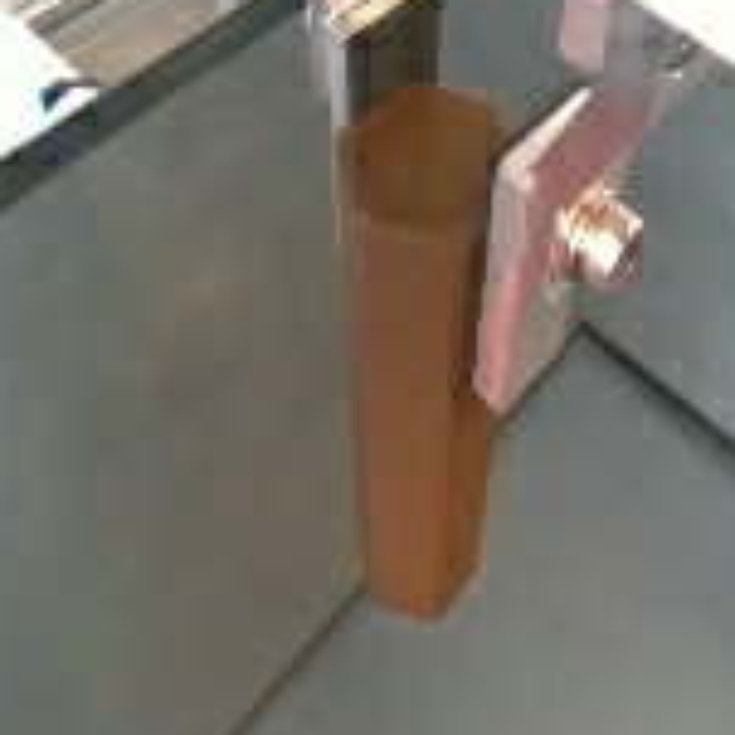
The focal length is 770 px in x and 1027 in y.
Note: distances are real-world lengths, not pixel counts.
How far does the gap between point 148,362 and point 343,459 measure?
107 millimetres

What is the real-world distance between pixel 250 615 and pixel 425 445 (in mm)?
245

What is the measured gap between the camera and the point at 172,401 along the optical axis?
35.7cm

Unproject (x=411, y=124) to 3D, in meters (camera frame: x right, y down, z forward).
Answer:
(0.008, -0.032, 0.136)

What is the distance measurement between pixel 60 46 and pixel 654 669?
0.651 meters

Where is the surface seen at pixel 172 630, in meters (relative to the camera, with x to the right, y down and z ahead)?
(-0.091, 0.092, 0.352)

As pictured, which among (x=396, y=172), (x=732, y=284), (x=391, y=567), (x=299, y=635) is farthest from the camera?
(x=732, y=284)

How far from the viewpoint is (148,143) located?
359 mm

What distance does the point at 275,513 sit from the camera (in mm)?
381

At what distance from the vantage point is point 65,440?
1.091 ft

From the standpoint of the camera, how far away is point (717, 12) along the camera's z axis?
7.3cm

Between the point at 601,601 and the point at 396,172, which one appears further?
the point at 601,601

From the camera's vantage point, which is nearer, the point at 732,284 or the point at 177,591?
the point at 177,591

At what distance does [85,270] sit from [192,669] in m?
0.145

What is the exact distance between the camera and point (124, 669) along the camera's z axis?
34.0 centimetres

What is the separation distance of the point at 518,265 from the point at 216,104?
28.8cm

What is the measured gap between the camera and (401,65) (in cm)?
14.2

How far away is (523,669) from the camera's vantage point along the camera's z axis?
38.6 cm

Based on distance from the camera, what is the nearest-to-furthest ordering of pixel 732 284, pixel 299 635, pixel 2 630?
pixel 2 630
pixel 299 635
pixel 732 284

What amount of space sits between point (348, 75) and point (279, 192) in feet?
0.857

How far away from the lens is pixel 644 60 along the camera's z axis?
0.325 ft

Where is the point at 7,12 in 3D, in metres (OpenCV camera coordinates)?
(-0.330, -0.243, 0.725)

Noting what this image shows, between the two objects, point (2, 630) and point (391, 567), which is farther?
point (2, 630)
